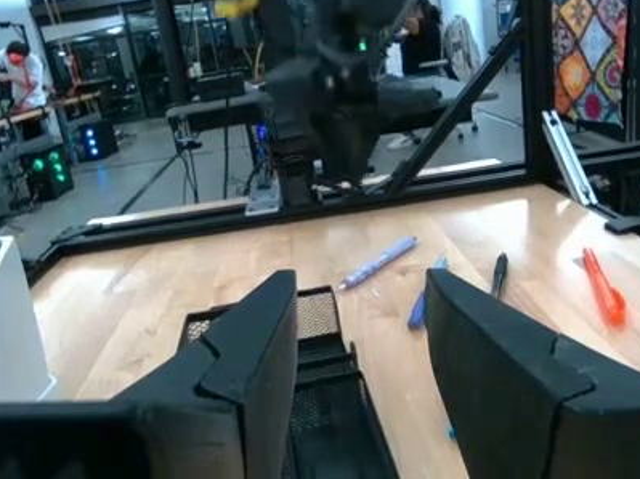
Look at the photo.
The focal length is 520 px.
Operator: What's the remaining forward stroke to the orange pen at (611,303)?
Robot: 275 mm in the pointing direction.
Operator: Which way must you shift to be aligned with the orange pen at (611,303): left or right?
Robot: Pretty sure it's right.
